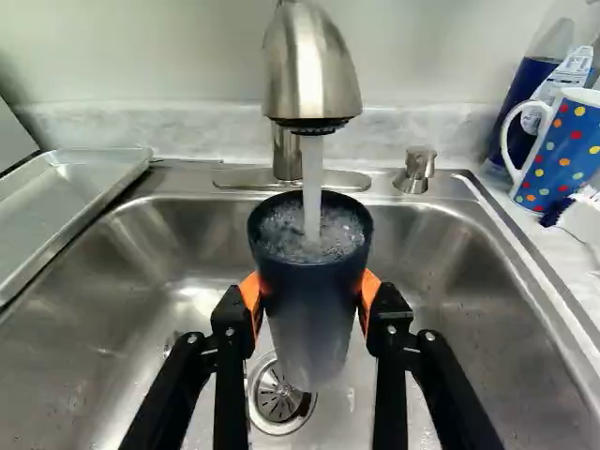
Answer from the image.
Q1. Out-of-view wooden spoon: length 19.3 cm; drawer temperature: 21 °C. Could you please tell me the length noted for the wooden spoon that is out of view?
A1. The wooden spoon's noted length is 19.3 cm.

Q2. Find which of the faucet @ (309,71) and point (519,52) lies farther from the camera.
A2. point (519,52)

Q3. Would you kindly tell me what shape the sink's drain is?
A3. The sink's drain is round.

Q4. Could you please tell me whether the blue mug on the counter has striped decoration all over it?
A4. The blue mug is actually decorated with colourful dots, not stripes.

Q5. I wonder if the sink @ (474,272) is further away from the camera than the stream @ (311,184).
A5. Yes.

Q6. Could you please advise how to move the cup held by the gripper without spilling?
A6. Keep it upright and move slowly.

